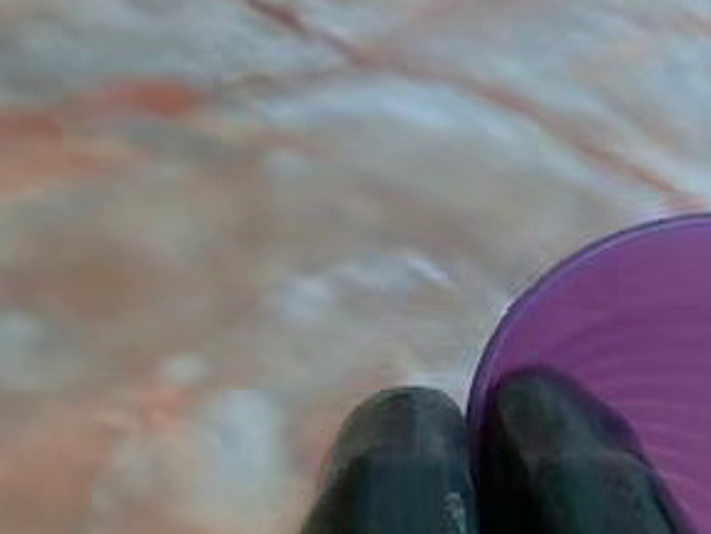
> what is distance between the point at (58, 110) and the point at (98, 83)
Measure in mm. No need to be exact. Don't use digits.
thirty-four millimetres
> nearer the camera? the point at (85, 522) or the point at (600, 279)
the point at (600, 279)
> Compare the point at (28, 289) with the point at (170, 8): which one is closer to the camera?
the point at (28, 289)
> Order the point at (637, 363) and the point at (98, 83) by distance to the camera: which is closest?
the point at (637, 363)
> Is the point at (58, 110) more than 600 millimetres from where the picture was taken? Write 1 for yes and 0 for no.
0
> Quick check: how far is the point at (600, 279) from the point at (85, 522)? Measure in mm. No need to be exact. Don't use digits.
one hundred seventy-seven millimetres
